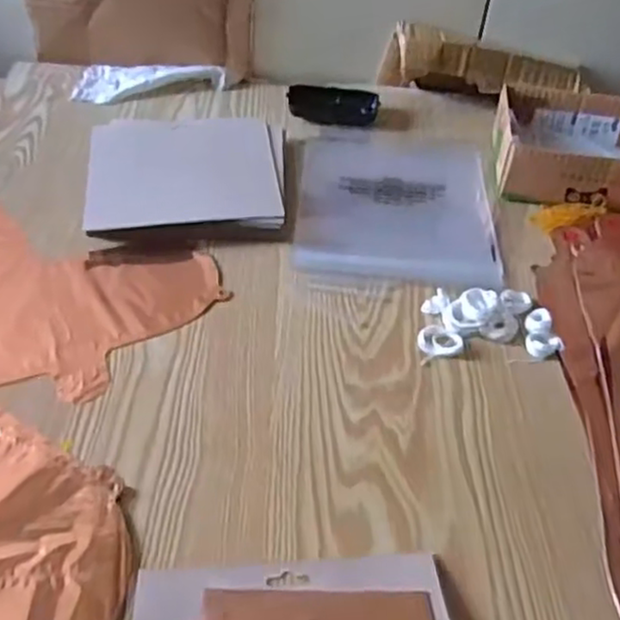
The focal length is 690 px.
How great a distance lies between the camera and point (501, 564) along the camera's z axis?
498 mm

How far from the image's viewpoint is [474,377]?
0.593 metres

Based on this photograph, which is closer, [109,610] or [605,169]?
[109,610]

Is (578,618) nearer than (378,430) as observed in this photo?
Yes

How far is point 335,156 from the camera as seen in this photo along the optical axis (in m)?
0.776

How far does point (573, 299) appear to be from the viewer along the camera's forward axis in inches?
25.48

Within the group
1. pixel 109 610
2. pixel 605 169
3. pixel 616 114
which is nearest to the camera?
pixel 109 610

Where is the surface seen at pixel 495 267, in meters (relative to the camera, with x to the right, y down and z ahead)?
(0.180, -0.043, 0.673)

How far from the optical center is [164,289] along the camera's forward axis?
635 millimetres

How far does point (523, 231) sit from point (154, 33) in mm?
518

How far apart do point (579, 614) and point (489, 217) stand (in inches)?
14.65

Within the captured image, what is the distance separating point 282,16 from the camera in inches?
32.66

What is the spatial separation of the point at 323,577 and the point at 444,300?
10.46 inches

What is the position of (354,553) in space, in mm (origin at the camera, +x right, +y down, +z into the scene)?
(30, 161, 495)

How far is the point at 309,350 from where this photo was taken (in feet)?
1.967

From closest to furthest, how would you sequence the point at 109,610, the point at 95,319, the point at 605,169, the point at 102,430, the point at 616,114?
the point at 109,610, the point at 102,430, the point at 95,319, the point at 605,169, the point at 616,114

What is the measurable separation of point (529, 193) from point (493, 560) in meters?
0.391

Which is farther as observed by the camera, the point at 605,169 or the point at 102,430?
the point at 605,169

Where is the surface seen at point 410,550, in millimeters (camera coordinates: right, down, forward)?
(68, 161, 498)

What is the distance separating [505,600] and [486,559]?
1.06 inches

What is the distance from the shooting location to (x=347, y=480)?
0.528 meters

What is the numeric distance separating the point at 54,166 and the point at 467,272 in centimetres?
45.1

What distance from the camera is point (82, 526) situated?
48.9 centimetres
